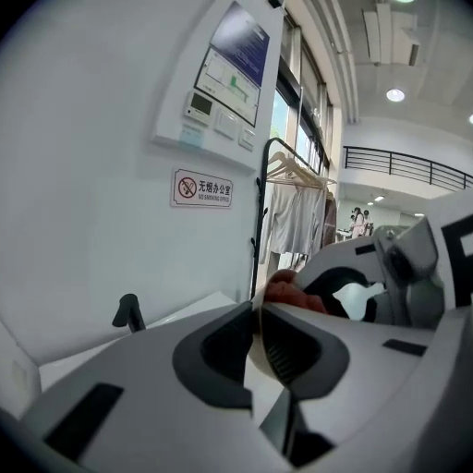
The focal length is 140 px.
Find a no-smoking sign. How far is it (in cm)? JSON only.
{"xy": [194, 189], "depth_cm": 42.2}
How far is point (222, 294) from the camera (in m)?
0.587
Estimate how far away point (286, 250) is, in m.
1.002
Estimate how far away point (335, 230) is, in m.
1.250
